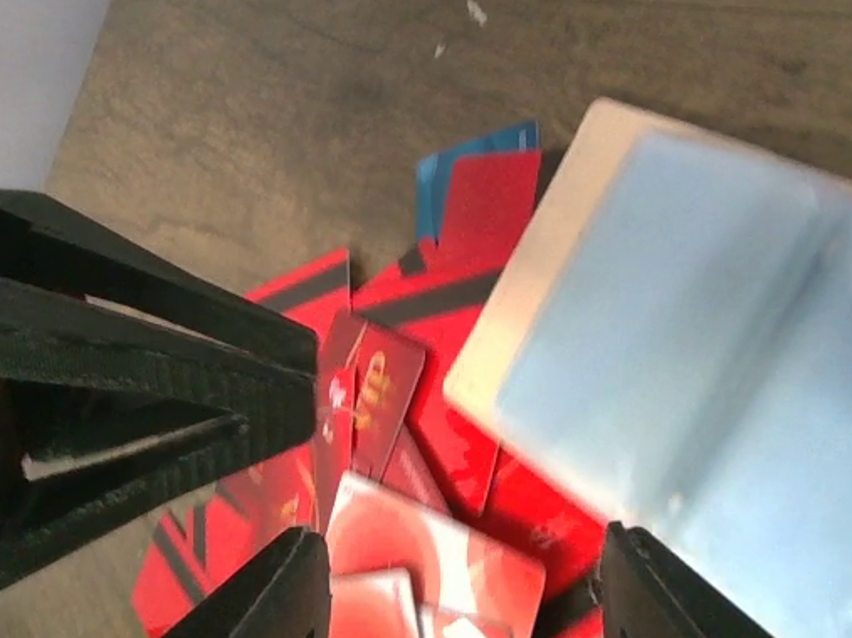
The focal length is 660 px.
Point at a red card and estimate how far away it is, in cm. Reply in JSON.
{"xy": [493, 187], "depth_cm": 22.5}
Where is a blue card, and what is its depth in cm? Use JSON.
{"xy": [521, 136], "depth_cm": 22.4}
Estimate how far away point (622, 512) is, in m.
0.17
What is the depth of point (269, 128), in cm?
32.5
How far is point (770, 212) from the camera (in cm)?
15.7
